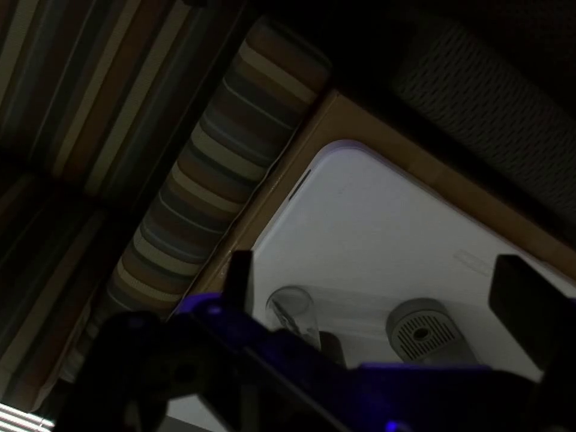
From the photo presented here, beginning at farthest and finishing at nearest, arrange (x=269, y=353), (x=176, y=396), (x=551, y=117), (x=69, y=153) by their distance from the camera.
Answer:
(x=69, y=153) → (x=551, y=117) → (x=176, y=396) → (x=269, y=353)

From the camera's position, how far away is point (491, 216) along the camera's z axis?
70.2 cm

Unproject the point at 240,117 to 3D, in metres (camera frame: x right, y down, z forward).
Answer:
(-0.069, -0.143, 0.645)

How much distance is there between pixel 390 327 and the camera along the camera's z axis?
0.713 meters

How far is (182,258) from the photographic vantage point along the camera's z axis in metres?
0.734

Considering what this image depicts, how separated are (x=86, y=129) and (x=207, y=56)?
0.888 feet

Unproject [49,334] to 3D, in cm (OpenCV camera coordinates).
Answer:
(-38.2, 19.0, 71.2)

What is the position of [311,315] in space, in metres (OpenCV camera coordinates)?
(0.037, 0.155, 0.684)

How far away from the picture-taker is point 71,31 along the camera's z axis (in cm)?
76.1

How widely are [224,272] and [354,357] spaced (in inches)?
10.68

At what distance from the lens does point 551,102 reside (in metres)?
0.612

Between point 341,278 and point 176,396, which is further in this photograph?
point 341,278

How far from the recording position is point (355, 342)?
74.5cm

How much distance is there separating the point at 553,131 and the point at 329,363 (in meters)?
0.663

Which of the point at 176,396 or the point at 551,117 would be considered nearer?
the point at 176,396

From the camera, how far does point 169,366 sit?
4.38 inches

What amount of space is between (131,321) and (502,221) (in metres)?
0.716

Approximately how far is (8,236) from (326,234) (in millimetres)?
535

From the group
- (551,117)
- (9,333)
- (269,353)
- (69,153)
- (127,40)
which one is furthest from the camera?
(69,153)

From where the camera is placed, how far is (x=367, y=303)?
2.331 feet

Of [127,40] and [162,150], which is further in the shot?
[162,150]

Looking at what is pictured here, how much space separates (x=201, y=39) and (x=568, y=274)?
2.504 ft

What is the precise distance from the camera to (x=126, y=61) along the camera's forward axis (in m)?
0.786
